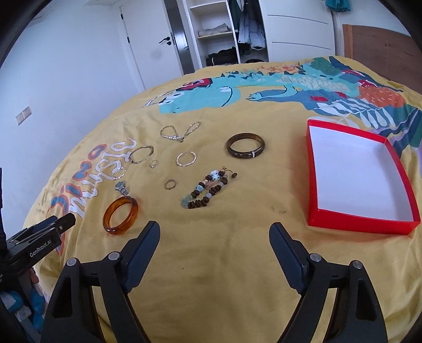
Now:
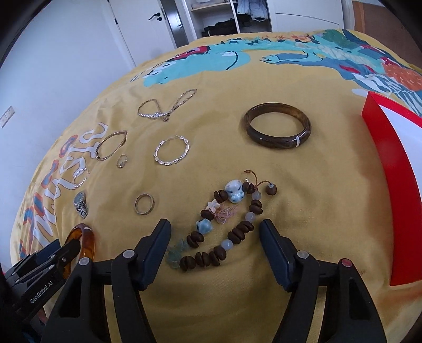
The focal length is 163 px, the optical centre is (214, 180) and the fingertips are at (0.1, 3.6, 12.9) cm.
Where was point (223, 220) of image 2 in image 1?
[208, 186]
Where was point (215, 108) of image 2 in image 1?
[211, 135]
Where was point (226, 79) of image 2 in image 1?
[220, 115]
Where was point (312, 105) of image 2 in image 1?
[271, 132]
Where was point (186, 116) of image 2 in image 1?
[194, 140]
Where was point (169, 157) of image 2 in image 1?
[184, 162]
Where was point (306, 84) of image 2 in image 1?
[272, 117]
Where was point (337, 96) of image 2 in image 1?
[293, 124]
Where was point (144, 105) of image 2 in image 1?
[164, 129]
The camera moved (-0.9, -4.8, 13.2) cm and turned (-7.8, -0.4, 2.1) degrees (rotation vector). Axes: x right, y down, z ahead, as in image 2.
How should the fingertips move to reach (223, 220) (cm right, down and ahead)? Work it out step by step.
In image 1: (208, 186)
Lens distortion: small
With the camera's turn undone = (208, 186) rotated by (7.8, 0.4, -2.1) degrees = (209, 164)
Parallax in y = 164 - 220 = -56 px
Pixels from centre = 164 - 180 = -16 px
Depth = (focal length × move down - pixels from centre × move ahead) / parallax = (163 × (-4.8) - (-16) × 13.2) / (-56) = (-782.4 - (-211.2)) / (-56) = -571.2 / (-56) = 10.2 cm
Right of the camera = (x - centre x) × depth / focal length = (223 - 214) × 10.2 / 163 = 0.6 cm
Down from the camera = (y - centre y) × depth / focal length = (220 - 180) × 10.2 / 163 = 2.5 cm
Offset = (right, down, depth) - fingertips = (0.6, 2.5, 10.2) - (0.1, 3.6, 12.9) = (0.5, -1.1, -2.7) cm
Between the fingers? maybe
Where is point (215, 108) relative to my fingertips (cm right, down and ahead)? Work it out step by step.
In image 1: (211, 135)
Lens distortion: small
With the camera's turn undone = (211, 135) rotated by (7.8, 0.4, -2.1) degrees = (210, 110)
Parallax in x = 210 - 215 = -5 px, too small to triangulate
Estimated depth ≈ 19.6 cm
Right of the camera ≈ 0.1 cm
Down from the camera ≈ -9.3 cm
Offset = (right, down, depth) - fingertips = (0.1, -9.3, 19.6) - (0.1, 3.6, 12.9) = (0.0, -12.9, 6.7) cm
Between the fingers? no
